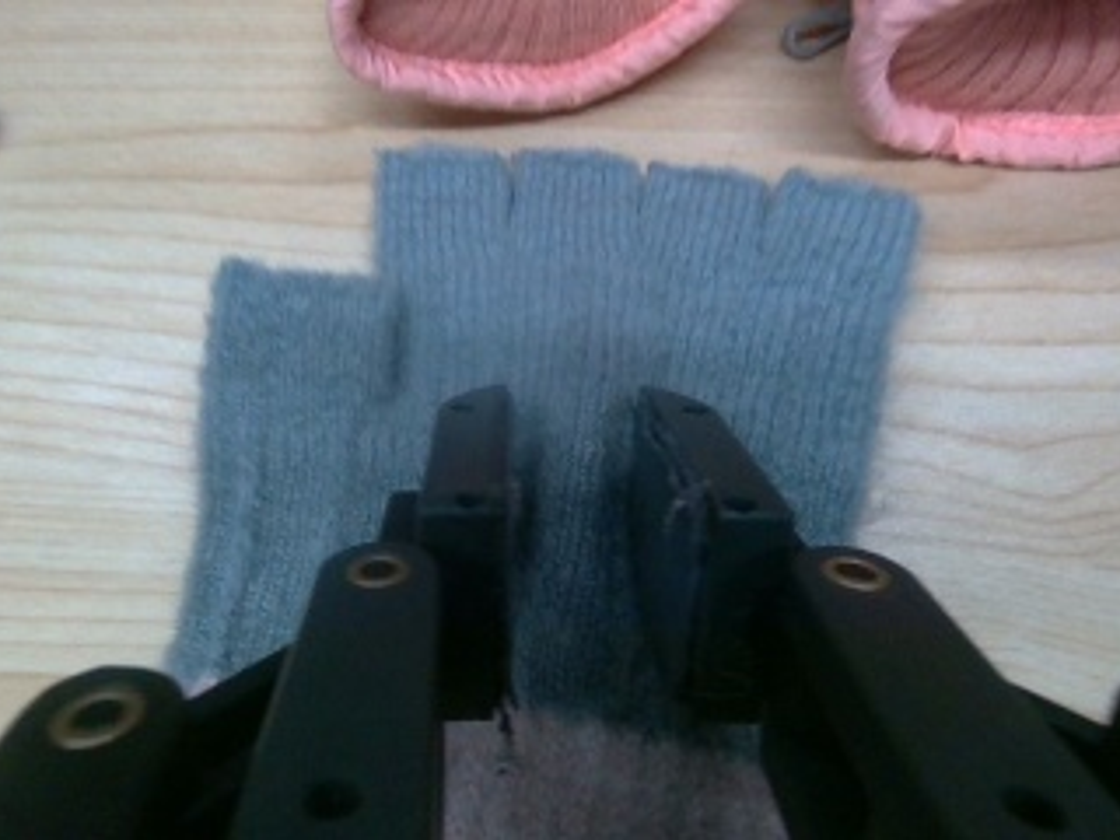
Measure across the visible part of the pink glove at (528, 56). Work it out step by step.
True span ≈ 6.5 cm
Endpoints: (341, 56), (673, 56)
Span in the image = 673 − 341 = 332 px
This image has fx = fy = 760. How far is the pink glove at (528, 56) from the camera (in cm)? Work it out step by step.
Distance from the camera = focal length × true span / span in the image = 760 × 6.5 / 332 = 14.9 cm
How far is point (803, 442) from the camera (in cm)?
9.9
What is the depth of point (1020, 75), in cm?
13.3
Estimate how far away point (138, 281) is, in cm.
14.8
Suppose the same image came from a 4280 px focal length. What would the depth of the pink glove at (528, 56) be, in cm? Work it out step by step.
Distance from the camera = focal length × true span / span in the image = 4280 × 6.5 / 332 = 83.8 cm
